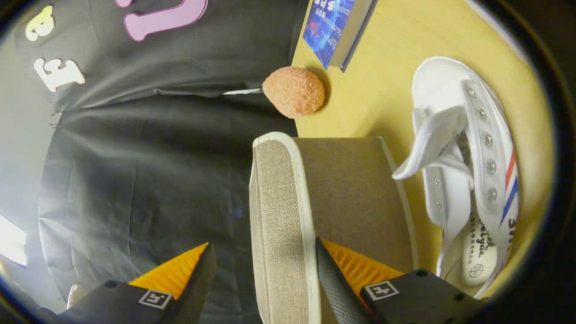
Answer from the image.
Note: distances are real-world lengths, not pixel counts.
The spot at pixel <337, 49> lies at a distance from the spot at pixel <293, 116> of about eight inches.
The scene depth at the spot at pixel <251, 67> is twenty-seven inches.
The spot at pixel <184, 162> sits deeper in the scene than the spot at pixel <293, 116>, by eight inches.
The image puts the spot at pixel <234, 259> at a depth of twenty-one inches.
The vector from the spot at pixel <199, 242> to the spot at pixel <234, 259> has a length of five inches.
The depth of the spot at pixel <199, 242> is twenty-one inches.
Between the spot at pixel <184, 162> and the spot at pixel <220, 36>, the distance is twenty-one inches.
